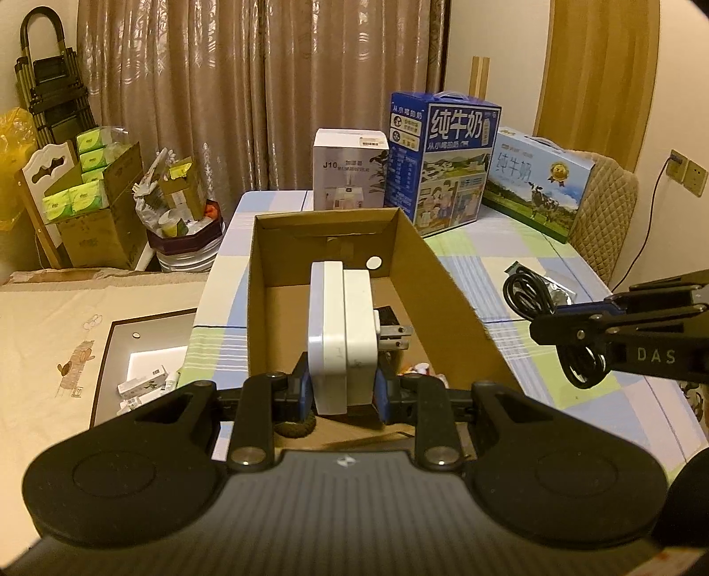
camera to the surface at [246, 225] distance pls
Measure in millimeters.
669
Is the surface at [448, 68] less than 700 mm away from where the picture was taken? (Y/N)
N
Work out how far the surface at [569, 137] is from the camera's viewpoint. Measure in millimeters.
733
